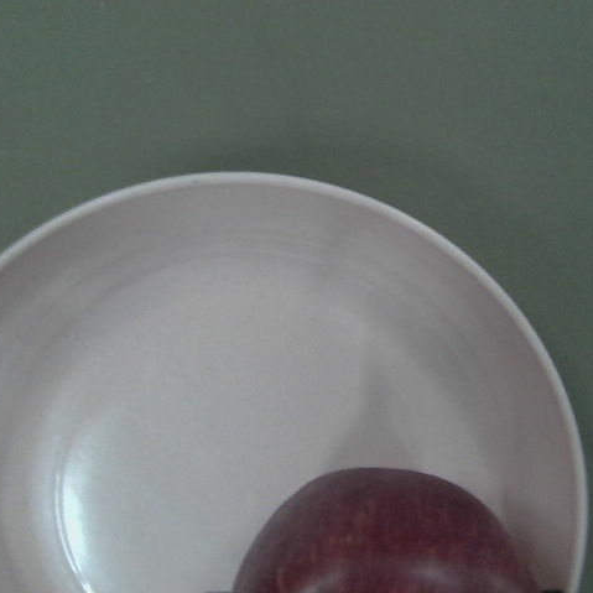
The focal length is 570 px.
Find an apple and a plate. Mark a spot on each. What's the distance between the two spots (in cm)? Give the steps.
Apple: pixel (370, 530), depth ≈ 14.7 cm
Plate: pixel (203, 342), depth ≈ 18.0 cm
Gap in the image plane ≈ 6.8 cm
Depth gap = 18.0 − 14.7 = 3.3 cm
Total distance = √(gap in the image plane² + depth gap²) = √(6.8² + 3.3²) = 7.6 cm
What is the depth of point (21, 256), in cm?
15.7
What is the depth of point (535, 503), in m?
0.173
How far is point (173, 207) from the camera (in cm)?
16.2
